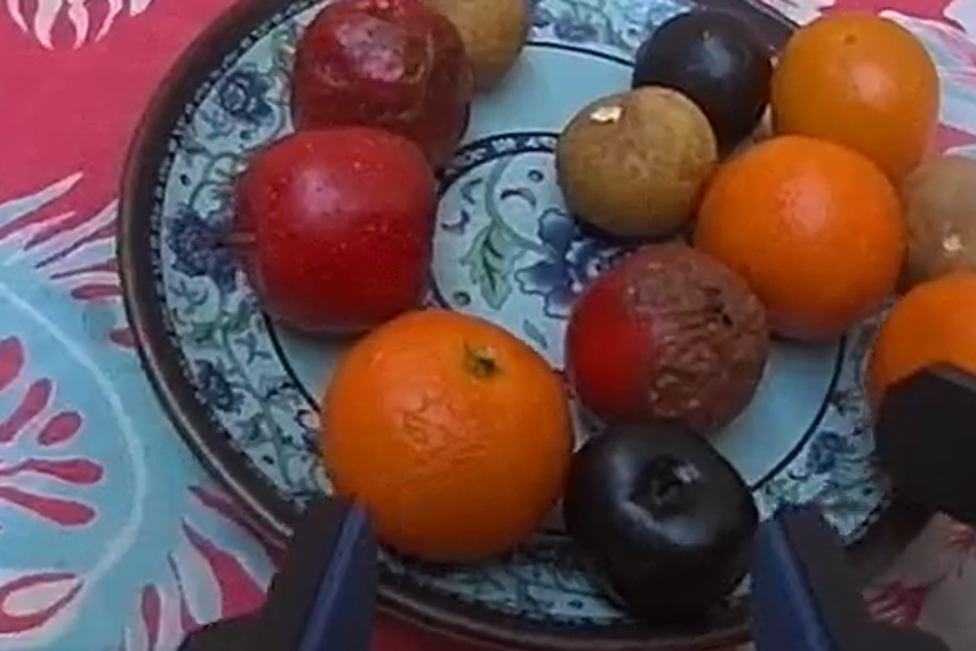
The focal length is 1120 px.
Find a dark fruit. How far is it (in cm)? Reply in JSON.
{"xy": [657, 508], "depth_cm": 14.0}
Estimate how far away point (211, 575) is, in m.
0.148
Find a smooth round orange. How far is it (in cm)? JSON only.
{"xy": [444, 426], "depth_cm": 13.8}
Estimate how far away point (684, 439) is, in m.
0.146
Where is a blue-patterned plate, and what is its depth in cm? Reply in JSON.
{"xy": [242, 384], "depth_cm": 16.0}
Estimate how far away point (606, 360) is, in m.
0.156
